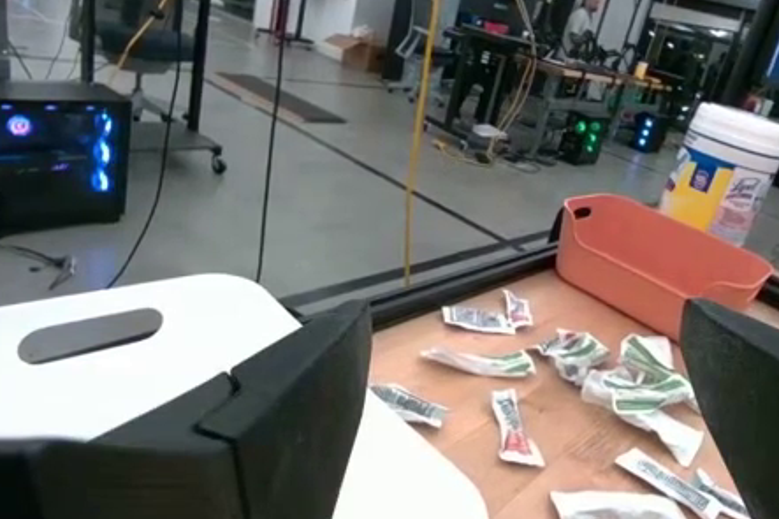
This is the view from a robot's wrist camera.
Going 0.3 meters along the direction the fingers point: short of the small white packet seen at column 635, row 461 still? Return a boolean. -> False
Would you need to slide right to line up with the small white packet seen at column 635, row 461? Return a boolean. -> True
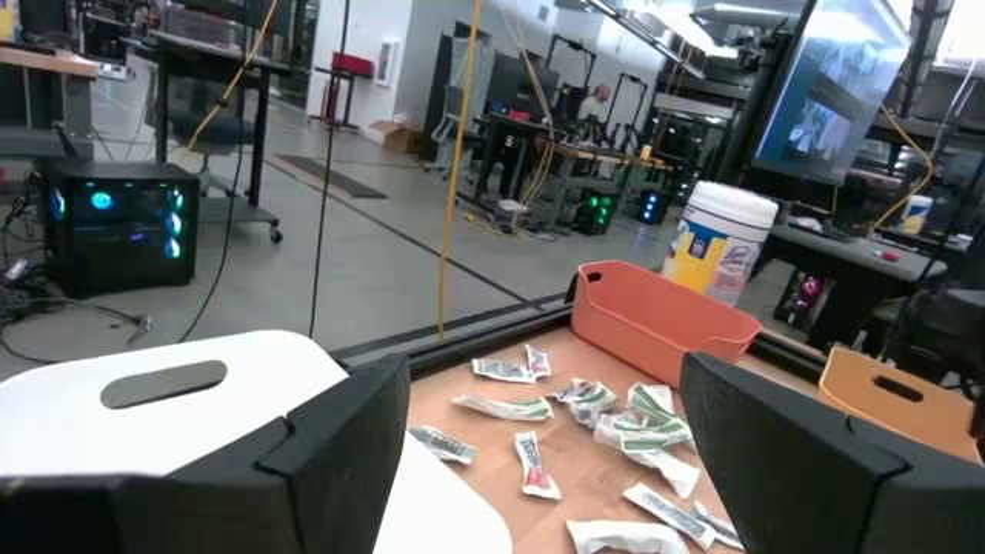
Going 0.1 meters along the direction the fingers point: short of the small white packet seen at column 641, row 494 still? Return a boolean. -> True
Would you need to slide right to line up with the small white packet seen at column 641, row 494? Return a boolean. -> True
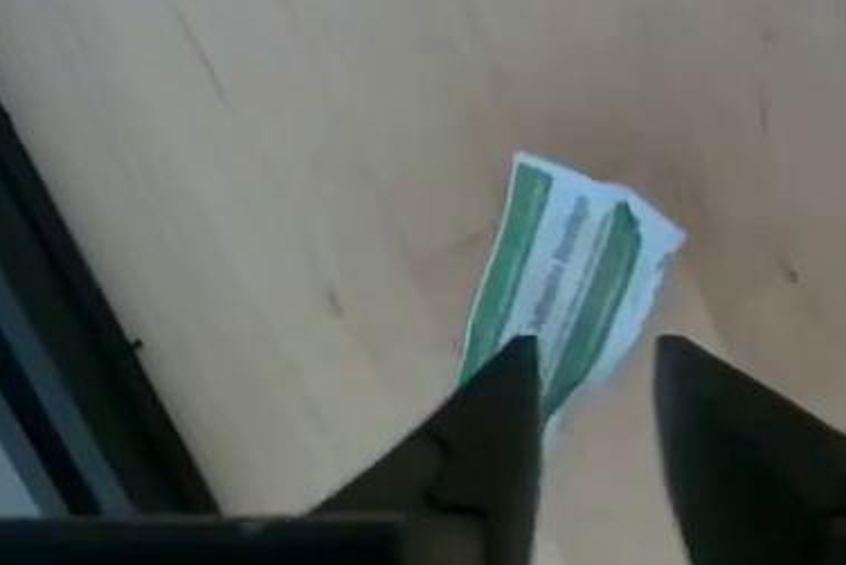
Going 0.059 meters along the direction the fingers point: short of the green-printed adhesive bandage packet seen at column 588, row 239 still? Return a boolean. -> False
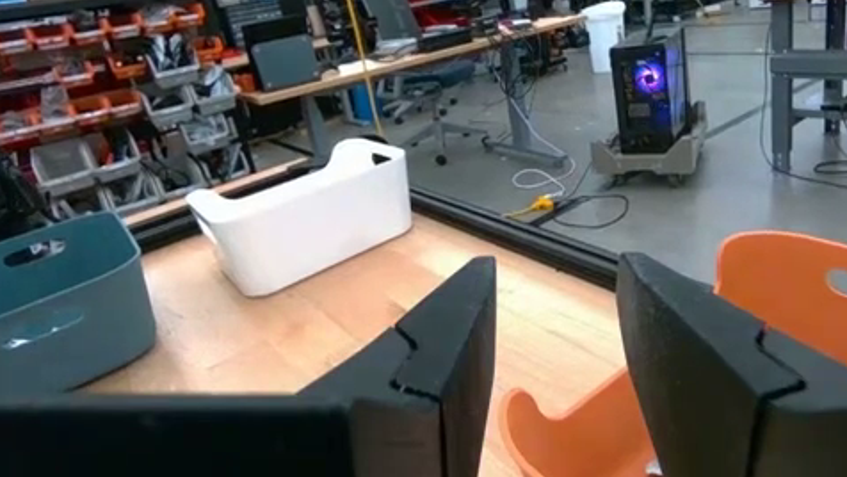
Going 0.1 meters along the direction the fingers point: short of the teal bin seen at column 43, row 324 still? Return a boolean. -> True
